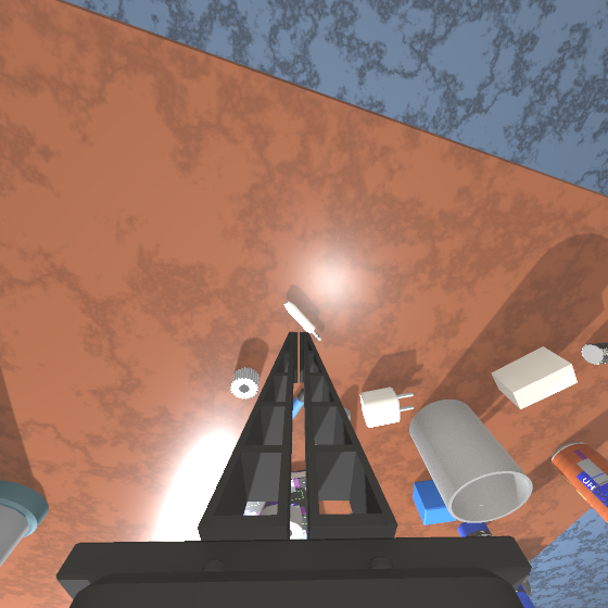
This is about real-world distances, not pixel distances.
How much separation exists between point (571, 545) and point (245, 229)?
2.902 meters

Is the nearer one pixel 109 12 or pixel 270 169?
pixel 270 169

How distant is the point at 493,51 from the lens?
650 millimetres

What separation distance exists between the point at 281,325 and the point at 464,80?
854 millimetres

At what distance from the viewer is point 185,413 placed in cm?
28.4

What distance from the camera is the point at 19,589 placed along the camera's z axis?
0.410m

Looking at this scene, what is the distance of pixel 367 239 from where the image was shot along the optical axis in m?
0.219

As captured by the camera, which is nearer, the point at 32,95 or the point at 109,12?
the point at 32,95

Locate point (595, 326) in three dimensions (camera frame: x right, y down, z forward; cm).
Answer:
(30.4, 2.3, 26.9)

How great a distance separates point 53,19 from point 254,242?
173 millimetres

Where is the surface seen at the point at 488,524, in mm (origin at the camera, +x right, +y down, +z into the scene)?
(295, 355, 414)

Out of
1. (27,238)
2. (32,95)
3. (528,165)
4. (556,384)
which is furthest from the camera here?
(528,165)

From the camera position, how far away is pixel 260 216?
207 mm

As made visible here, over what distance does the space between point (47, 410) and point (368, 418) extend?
33.8 cm

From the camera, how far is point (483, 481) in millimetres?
278

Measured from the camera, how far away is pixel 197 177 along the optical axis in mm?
193

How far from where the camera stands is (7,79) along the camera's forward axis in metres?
0.165
